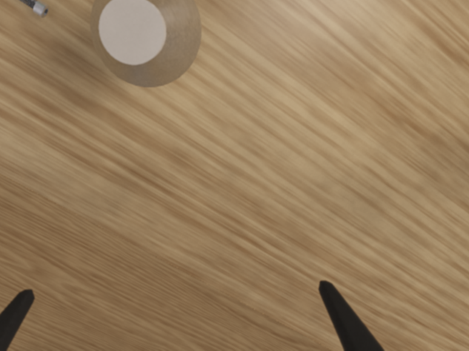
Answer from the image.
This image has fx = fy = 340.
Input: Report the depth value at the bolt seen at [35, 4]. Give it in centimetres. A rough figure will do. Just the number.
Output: 29
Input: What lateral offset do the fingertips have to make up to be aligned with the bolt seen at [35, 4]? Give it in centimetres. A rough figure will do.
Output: 13 to the left
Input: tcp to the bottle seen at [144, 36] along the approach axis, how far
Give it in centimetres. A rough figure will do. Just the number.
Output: 8
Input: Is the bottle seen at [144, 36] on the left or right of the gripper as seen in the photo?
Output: left
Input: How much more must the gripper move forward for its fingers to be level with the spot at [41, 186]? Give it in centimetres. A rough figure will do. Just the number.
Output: 23
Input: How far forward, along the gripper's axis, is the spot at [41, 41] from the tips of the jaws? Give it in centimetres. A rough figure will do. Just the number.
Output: 24
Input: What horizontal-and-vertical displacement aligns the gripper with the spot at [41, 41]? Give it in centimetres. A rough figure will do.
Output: 13 to the left; 6 up
